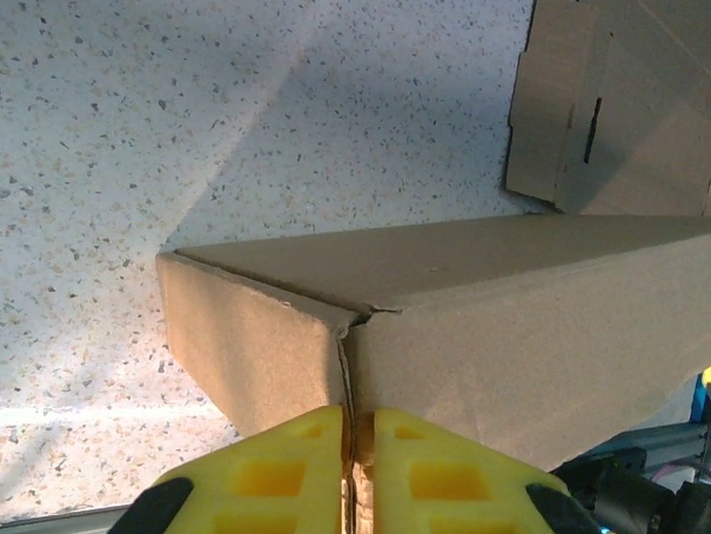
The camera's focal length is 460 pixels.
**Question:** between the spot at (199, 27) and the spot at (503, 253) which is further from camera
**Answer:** the spot at (199, 27)

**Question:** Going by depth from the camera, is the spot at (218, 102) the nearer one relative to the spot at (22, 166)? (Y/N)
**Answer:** N

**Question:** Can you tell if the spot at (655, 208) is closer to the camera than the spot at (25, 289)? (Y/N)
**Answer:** N

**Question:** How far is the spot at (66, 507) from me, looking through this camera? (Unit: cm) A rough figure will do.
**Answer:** 21 centimeters

